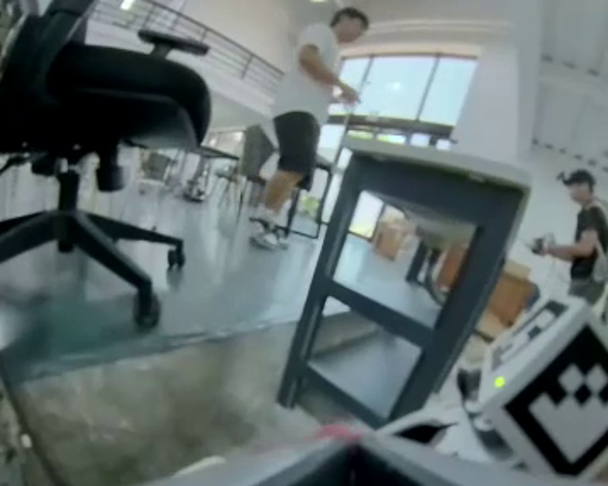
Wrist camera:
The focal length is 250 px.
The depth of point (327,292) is 59 cm.
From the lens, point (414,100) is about 432 cm away.
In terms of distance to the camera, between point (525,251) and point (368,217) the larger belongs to point (368,217).
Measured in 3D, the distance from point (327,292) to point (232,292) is 29 cm.
